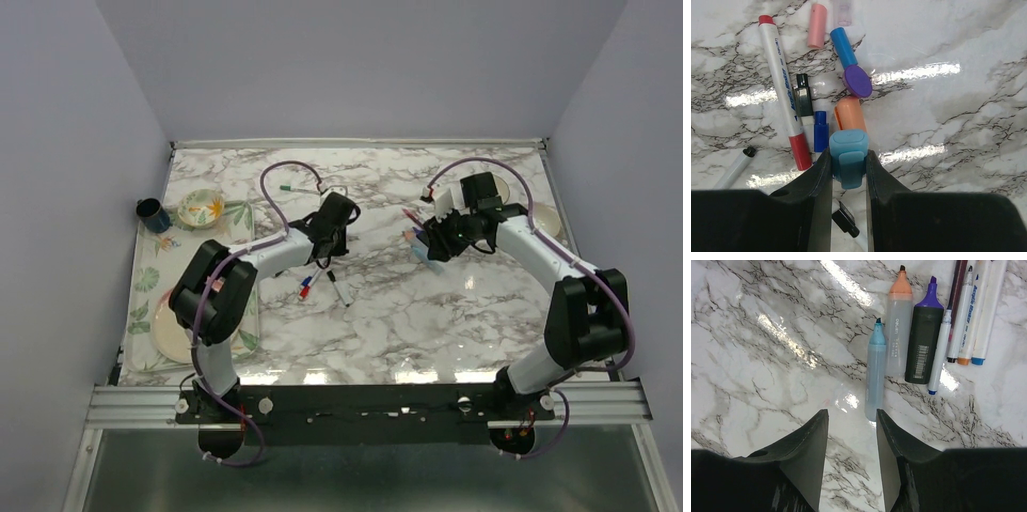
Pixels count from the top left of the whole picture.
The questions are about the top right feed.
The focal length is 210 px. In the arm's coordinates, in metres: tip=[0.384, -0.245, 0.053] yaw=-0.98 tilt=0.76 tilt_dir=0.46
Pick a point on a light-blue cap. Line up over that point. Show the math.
Light-blue cap: pixel (848, 146)
Where the gripper would land: (851, 154)
Gap right in the image ≈ -0.004 m
Gap up in the image ≈ 0.011 m
Image right, in the arm's axes = (cos(yaw), sin(yaw)) = (cos(-0.98), sin(-0.98)) = (0.557, -0.830)
Image up, in the arm's axes = (-sin(yaw), cos(yaw)) = (0.830, 0.557)
Move = gap right × image right + gap up × image up = -0.004 × (0.557, -0.830) + 0.011 × (0.830, 0.557) = (0.007, 0.009) m
New position = tip + move = (0.384, -0.245) + (0.007, 0.009) = (0.391, -0.236) m
Distance to move = √(0.007² + 0.009²) = 0.011 m
Lined up to begin with (within 0.02 m)? 0.011 < 0.02, so yes
